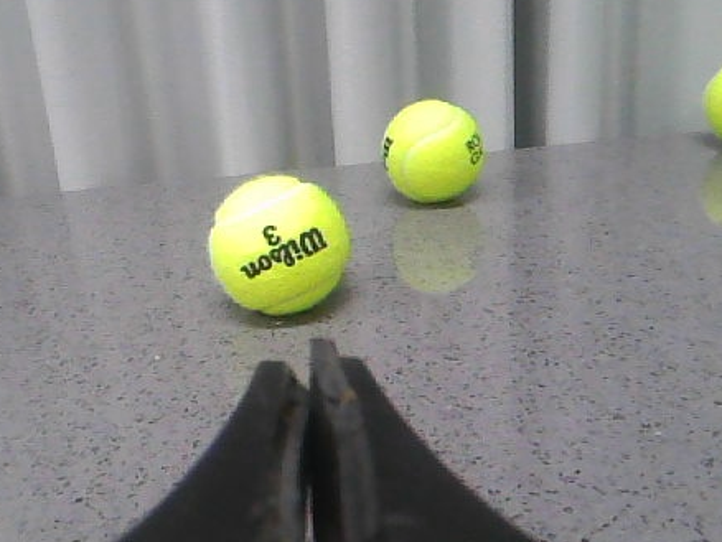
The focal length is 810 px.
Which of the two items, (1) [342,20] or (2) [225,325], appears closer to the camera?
(2) [225,325]

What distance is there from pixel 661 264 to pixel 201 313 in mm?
235

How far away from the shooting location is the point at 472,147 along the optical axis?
0.525 metres

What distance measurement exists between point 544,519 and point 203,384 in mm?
151

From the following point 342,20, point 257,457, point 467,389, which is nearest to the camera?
point 257,457

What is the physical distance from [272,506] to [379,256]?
0.387 m

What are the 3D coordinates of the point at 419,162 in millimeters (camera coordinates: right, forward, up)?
(37, 517, 70)

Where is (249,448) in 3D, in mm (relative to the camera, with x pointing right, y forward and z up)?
(-13, 92, -20)

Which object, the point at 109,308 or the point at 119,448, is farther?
the point at 109,308

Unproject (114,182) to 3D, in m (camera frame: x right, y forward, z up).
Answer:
(-0.206, 0.662, 0.074)

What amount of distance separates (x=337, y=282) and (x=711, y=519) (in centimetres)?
19.5

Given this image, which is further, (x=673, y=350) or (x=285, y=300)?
(x=285, y=300)

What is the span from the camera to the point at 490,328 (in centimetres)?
36.9

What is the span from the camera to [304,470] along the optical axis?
106mm

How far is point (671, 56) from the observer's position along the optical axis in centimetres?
68.0

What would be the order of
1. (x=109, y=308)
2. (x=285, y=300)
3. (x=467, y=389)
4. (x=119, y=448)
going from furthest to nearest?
(x=109, y=308) > (x=285, y=300) > (x=467, y=389) > (x=119, y=448)

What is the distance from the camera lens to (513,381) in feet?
1.069

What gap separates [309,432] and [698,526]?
0.570ft

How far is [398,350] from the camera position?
35.6cm

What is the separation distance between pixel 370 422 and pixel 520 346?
261 mm

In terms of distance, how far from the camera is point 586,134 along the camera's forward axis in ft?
2.235

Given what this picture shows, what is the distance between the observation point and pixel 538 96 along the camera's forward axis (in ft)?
2.248

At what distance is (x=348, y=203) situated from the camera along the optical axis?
56.6cm
